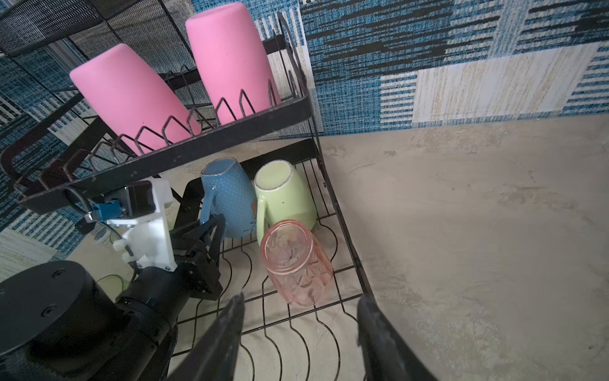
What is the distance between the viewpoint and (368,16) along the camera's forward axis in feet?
1.253

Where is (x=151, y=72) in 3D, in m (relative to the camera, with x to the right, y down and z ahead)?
(-0.160, -0.116, 0.228)

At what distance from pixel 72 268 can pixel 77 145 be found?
0.547ft

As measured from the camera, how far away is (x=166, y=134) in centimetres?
23.3

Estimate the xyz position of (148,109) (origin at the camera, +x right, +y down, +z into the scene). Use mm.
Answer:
(-157, -76, 220)

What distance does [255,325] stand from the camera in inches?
11.92

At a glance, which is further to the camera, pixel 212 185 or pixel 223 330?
pixel 212 185

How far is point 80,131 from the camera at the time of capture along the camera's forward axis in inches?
23.94

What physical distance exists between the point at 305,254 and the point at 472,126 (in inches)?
17.18

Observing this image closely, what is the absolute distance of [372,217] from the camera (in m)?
0.369

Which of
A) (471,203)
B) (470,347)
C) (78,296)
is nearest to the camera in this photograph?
(78,296)

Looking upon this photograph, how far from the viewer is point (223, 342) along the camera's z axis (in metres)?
0.073

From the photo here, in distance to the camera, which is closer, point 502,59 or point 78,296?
point 78,296

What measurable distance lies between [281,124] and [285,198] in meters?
0.139

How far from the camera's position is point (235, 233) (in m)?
0.355

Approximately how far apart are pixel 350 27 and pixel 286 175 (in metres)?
0.302

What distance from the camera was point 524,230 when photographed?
0.976ft

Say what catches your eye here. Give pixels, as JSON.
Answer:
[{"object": "clear-pink tumbler", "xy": [297, 263]}]
